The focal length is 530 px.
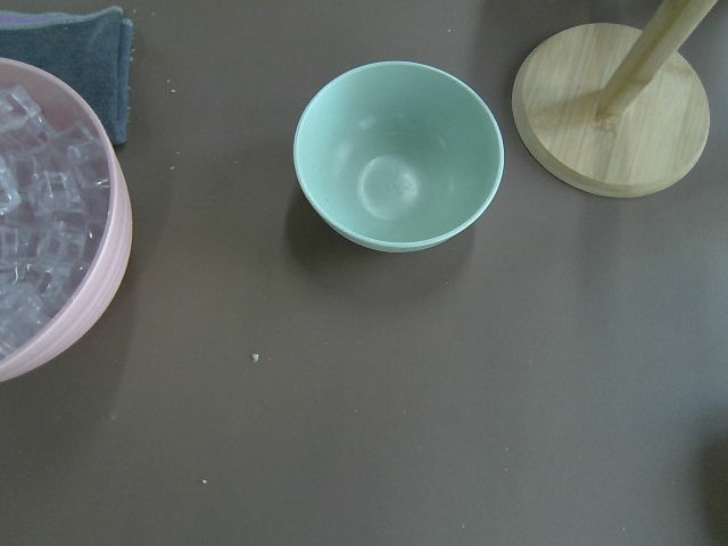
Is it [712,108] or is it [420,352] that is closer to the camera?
[420,352]

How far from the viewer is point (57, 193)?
0.324 metres

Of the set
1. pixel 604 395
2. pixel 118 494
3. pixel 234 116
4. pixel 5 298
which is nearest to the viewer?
pixel 5 298

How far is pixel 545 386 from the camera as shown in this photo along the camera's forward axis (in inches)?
13.76

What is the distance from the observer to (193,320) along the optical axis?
0.360 metres

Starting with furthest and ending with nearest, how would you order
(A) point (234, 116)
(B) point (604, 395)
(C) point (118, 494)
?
(A) point (234, 116), (B) point (604, 395), (C) point (118, 494)

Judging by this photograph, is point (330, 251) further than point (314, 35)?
No

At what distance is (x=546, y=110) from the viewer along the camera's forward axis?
39.9 cm

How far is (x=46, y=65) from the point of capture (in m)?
0.410

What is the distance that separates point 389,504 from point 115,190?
9.63 inches

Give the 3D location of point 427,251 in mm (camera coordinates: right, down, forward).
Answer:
(44, -14, 376)

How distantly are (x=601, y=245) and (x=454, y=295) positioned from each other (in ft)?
0.375

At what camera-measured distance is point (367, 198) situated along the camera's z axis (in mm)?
375

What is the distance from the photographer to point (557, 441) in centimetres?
33.9

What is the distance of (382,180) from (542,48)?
6.78 inches

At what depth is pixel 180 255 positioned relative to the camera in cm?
37.4

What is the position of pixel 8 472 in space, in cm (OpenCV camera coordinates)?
(-22.5, 12.7, 32.9)

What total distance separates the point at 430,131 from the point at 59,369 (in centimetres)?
30.0

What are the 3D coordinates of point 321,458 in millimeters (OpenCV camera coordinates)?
(-28, 119, 334)

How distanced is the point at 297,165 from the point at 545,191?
187mm

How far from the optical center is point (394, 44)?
0.429 m

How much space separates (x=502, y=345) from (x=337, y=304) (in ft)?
0.380

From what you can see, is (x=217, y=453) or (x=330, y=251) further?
(x=330, y=251)
